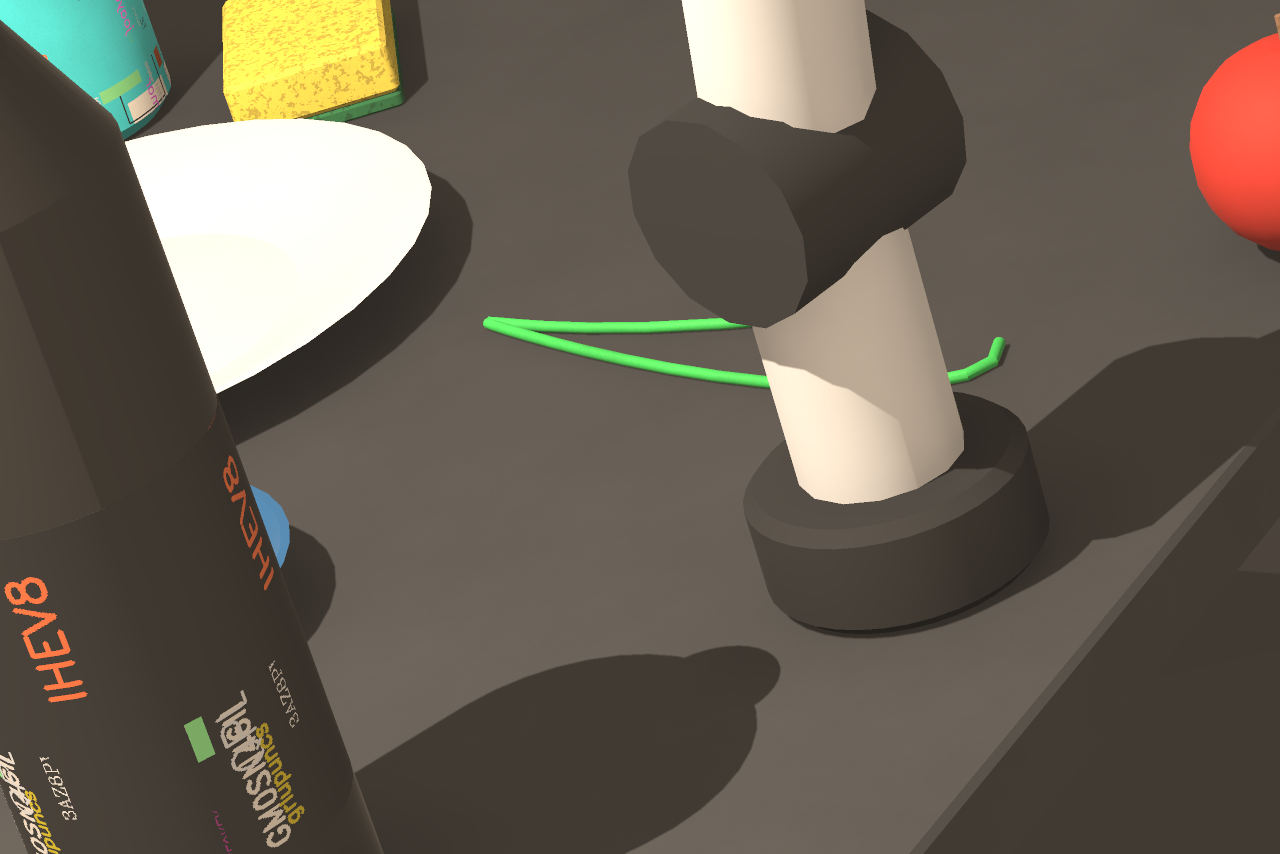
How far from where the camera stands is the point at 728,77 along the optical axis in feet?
3.709

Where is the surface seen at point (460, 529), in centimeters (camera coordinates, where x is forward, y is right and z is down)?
(132.1, -5.6, 3.2)

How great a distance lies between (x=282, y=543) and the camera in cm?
129.6

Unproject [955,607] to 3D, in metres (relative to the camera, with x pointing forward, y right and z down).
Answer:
(1.186, 0.088, 0.051)

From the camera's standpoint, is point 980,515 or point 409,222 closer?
point 980,515

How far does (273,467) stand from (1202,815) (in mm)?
1108

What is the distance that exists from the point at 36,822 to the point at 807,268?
25.0cm

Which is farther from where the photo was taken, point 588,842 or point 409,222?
point 409,222

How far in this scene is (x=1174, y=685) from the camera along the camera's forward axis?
2.520 m

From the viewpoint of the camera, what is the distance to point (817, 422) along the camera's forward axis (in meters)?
1.181

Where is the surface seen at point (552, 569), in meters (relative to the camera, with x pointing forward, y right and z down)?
(1.282, -0.026, 0.043)

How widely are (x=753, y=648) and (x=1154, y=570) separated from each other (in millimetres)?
116

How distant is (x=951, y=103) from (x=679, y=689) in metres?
0.183

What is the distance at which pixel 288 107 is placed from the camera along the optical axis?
164.4 cm

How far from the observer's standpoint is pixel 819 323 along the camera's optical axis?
3.819 ft

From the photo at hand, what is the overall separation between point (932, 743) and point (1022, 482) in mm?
94

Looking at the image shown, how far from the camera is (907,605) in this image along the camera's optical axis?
1.184 m

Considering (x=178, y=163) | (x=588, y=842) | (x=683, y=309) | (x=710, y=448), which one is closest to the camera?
(x=588, y=842)

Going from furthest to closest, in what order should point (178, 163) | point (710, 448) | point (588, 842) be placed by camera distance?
point (178, 163), point (710, 448), point (588, 842)

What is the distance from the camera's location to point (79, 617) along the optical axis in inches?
41.28

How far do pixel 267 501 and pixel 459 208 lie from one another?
248 millimetres

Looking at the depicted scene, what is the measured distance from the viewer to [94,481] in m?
1.036
